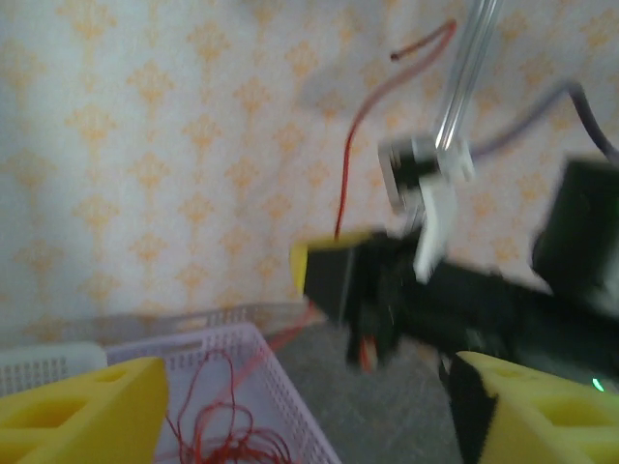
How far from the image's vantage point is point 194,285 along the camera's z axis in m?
0.665

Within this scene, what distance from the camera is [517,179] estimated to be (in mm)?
668

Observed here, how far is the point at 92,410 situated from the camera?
0.066 meters

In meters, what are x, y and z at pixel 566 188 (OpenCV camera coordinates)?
(0.119, -0.020, 0.171)

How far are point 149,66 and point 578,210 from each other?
19.44 inches

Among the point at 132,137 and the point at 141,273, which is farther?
the point at 141,273

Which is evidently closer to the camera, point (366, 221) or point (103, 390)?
point (103, 390)

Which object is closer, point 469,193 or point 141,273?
point 141,273

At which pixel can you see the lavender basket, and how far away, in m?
[276, 371], 0.602 m

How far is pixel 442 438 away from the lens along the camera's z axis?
0.634m

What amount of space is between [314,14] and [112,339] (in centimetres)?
60.8

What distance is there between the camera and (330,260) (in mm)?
237

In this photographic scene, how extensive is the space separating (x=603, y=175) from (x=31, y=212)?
0.585 meters

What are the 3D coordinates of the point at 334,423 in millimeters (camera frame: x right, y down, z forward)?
(48, 315, 623)

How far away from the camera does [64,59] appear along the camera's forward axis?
1.437 feet

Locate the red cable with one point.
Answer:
[350, 135]

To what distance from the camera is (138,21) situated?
456 mm

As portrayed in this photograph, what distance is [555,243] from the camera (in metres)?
0.176

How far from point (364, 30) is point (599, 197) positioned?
54.2 centimetres
